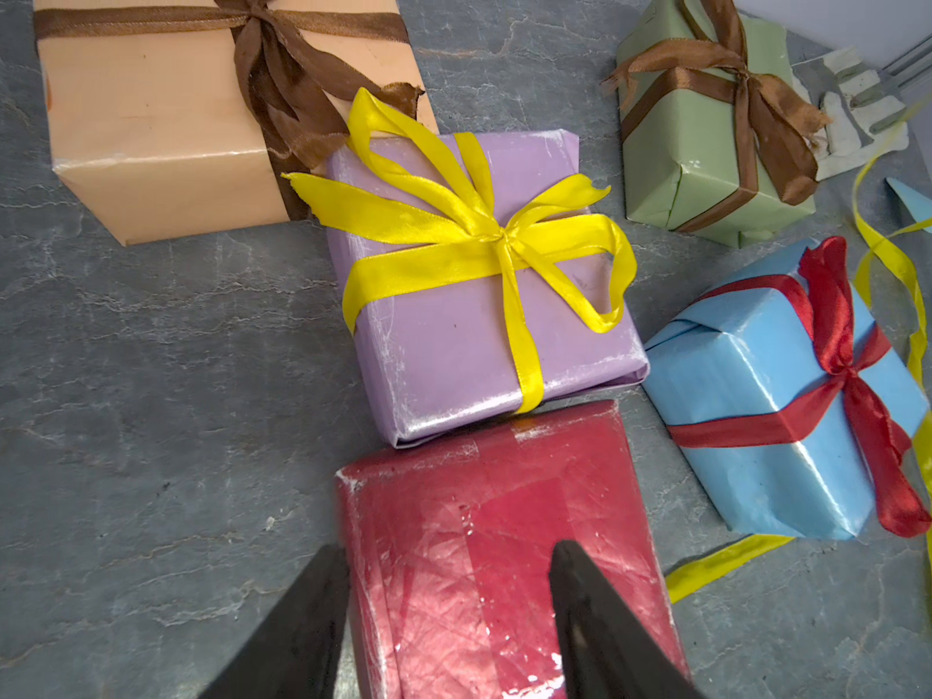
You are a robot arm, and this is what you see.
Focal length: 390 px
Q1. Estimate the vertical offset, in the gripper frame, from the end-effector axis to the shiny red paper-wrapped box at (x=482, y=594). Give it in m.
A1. 0.062 down

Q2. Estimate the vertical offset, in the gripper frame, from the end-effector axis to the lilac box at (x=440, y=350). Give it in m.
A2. 0.010 up

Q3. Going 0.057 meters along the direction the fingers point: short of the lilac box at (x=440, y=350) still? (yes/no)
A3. Yes.

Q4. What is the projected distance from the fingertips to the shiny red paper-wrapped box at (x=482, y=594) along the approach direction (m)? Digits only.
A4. 0.032

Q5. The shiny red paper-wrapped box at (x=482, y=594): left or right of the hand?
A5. right

